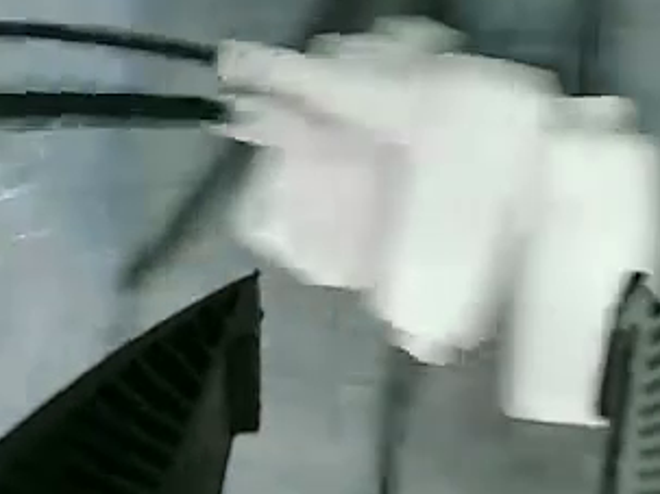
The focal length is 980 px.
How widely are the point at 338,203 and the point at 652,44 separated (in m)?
0.066

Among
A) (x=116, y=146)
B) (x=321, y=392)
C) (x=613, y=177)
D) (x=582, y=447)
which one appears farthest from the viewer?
(x=116, y=146)

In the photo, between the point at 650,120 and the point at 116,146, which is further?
the point at 116,146

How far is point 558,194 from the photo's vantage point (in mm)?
169

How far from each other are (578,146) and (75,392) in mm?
99

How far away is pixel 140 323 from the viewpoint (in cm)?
24.8

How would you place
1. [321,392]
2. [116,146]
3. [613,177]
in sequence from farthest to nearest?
[116,146]
[321,392]
[613,177]

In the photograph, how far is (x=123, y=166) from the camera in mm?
250

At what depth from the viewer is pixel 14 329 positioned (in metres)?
0.267

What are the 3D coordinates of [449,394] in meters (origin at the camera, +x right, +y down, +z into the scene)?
(0.024, 0.030, 0.205)

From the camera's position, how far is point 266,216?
0.681 ft

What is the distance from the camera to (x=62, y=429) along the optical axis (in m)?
0.100

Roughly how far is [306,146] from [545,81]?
0.155 ft

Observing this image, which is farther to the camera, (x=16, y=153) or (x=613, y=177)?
(x=16, y=153)

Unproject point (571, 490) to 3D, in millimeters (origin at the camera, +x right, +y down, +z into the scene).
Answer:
(45, 46, 192)

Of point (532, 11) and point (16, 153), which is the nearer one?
point (532, 11)

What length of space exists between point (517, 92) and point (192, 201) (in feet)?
0.315

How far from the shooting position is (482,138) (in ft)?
0.567

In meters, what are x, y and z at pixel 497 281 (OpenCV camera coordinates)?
(0.030, 0.006, 0.176)

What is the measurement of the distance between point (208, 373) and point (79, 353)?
0.501ft

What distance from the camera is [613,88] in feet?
0.612

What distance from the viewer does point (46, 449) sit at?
0.098 meters

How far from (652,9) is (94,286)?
0.150 metres
